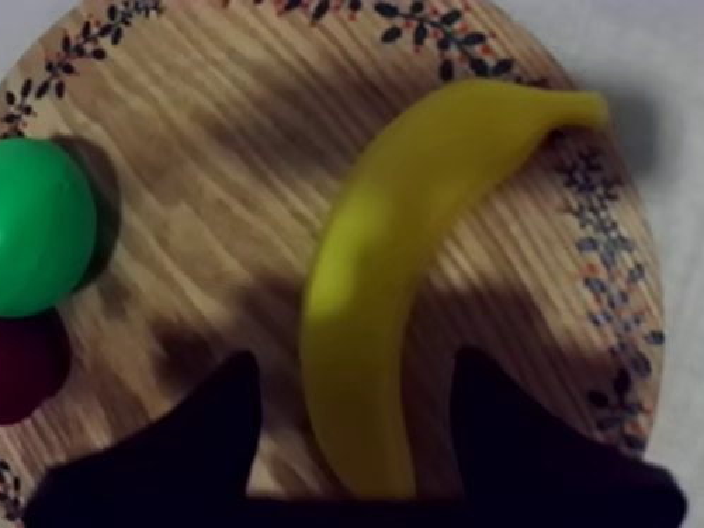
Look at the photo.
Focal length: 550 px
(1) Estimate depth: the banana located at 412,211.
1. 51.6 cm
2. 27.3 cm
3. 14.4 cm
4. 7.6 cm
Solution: 3. 14.4 cm
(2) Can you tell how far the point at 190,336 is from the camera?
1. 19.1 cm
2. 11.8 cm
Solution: 1. 19.1 cm
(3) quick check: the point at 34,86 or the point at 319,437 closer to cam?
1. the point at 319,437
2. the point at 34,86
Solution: 1. the point at 319,437
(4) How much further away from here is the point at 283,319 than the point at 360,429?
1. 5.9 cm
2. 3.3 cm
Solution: 2. 3.3 cm
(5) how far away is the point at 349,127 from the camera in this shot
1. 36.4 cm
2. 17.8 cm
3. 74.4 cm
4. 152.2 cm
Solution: 2. 17.8 cm
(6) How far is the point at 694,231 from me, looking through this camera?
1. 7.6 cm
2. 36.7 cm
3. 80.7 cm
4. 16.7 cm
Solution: 4. 16.7 cm
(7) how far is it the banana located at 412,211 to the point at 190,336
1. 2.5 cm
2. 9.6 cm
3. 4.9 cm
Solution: 2. 9.6 cm
